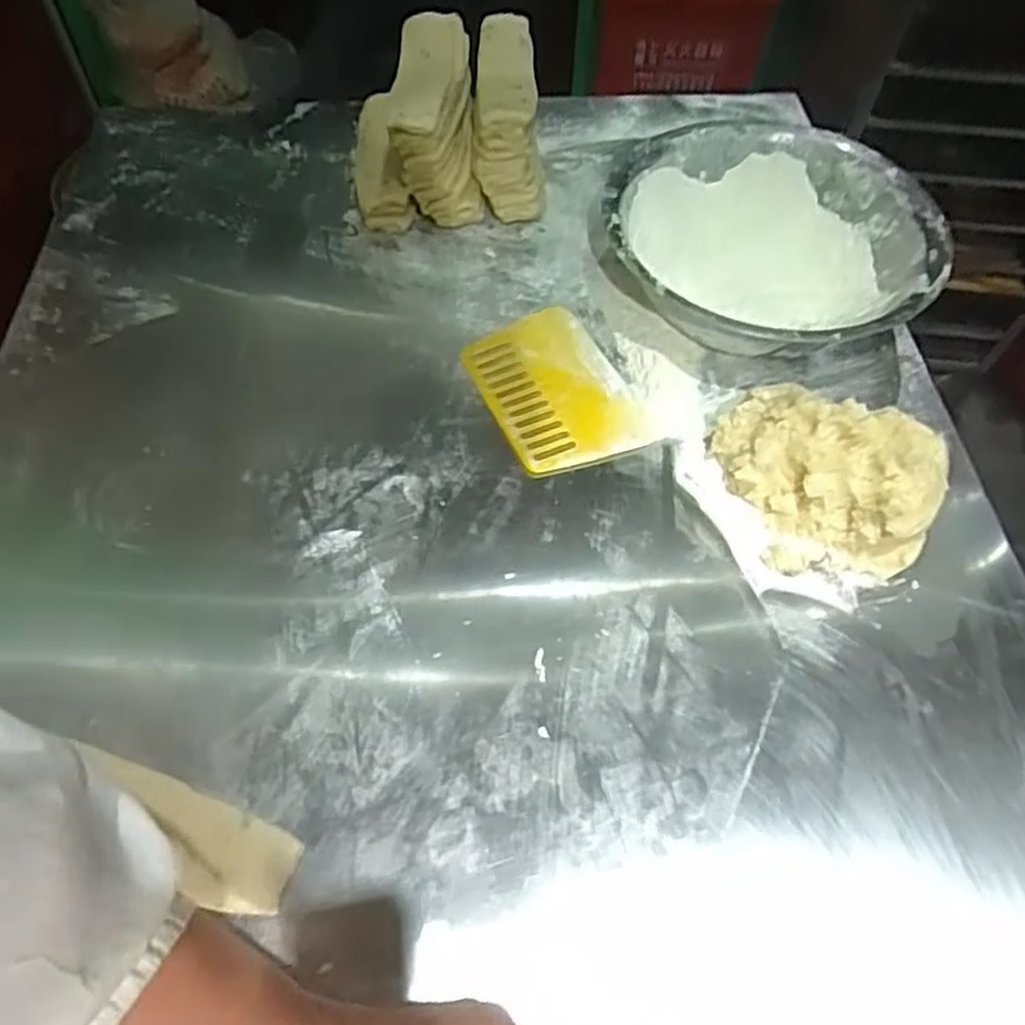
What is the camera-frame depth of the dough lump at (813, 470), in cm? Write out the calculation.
Opposite edges: (706, 450), (947, 450)
Physical size across the line of sight ≈ 17.7 cm
Size in pixels = 947 - 706 = 241 px
Focal length ≈ 750 px
Depth = focal length · physical size / size in pixels = 750 · 17.7 / 241 = 55.1 cm
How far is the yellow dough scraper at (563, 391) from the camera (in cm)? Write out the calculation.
Opposite edges: (518, 318), (604, 461)
Physical size across the line of sight ≈ 14.1 cm
Size in pixels = √((604 - 518)² + (461 - 318)²) = 167 px
Depth = focal length · physical size / size in pixels = 750 · 14.1 / 167 = 63.3 cm
